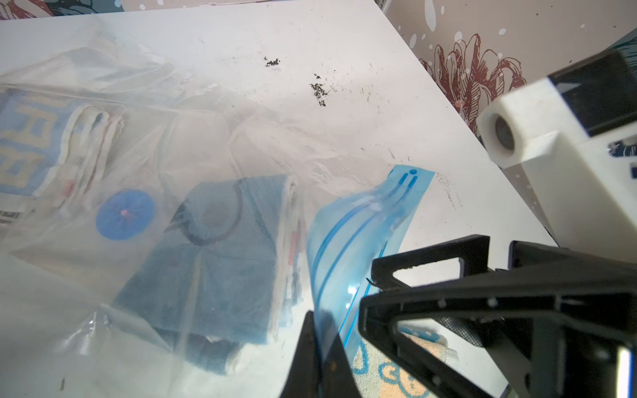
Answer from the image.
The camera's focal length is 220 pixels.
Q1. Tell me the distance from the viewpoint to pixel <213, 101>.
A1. 0.327 metres

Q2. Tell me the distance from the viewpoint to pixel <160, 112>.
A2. 0.299 metres

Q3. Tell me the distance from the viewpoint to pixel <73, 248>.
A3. 0.224 metres

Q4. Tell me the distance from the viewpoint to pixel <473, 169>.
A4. 0.430 metres

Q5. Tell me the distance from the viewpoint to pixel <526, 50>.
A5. 0.400 metres

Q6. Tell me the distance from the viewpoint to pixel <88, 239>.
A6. 0.230 metres

